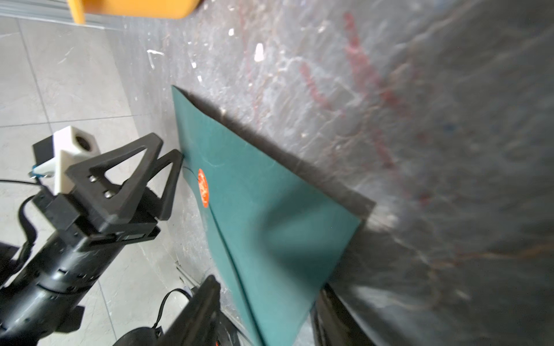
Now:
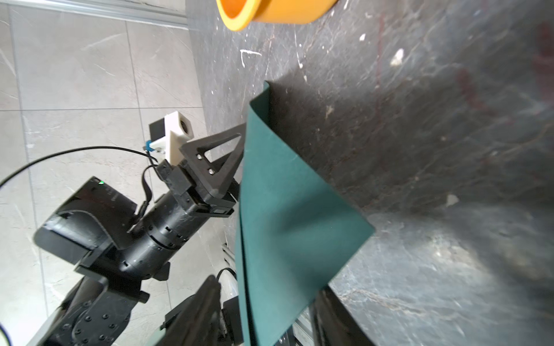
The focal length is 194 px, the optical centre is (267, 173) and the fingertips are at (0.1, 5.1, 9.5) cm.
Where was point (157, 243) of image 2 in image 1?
[49, 292]
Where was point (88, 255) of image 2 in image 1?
out of view
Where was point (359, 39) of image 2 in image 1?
[229, 34]
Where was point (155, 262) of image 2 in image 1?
[50, 314]
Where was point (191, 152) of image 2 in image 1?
[80, 175]
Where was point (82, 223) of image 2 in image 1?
out of view
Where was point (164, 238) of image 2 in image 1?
[58, 284]
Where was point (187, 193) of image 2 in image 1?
[75, 226]
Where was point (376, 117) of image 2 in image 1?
[255, 117]
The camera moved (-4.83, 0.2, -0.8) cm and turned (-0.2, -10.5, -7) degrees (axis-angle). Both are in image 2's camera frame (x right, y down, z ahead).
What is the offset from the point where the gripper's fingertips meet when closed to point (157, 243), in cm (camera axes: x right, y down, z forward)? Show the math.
In image 1: (49, 292)
Lens distortion: small
With the camera's turn undone = (49, 292) rotated by (0.2, 10.5, 7) degrees = (107, 251)
Shift in x = 107 − 157 = -50 px
Pixels from centre = 107 − 267 = -160 px
Depth = (focal length × move right − pixels from centre × move ahead) / shift = (194 × (-4.83) − (-160) × (-0.8)) / (-50) = (-937.02 − 128) / (-50) = -1065.02 / (-50) = 21.3 cm
Right of the camera ≈ -12.1 cm
Down from the camera ≈ 7.2 cm
From the fingertips = (right, down, depth) − fingertips = (-12.1, 7.2, 21.3) − (0.1, 5.1, 9.5) = (-12.2, 2.1, 11.8) cm
Between the fingers? no
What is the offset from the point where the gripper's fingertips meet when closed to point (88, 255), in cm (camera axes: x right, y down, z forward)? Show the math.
In image 1: out of view, so can't triangulate
Depth by eye ≈ 18.3 cm
Right of the camera ≈ -16.8 cm
Down from the camera ≈ 7.3 cm
From the fingertips = (right, down, depth) − fingertips = (-16.8, 7.3, 18.3) − (0.1, 5.1, 9.5) = (-16.9, 2.2, 8.8) cm
Between the fingers? no
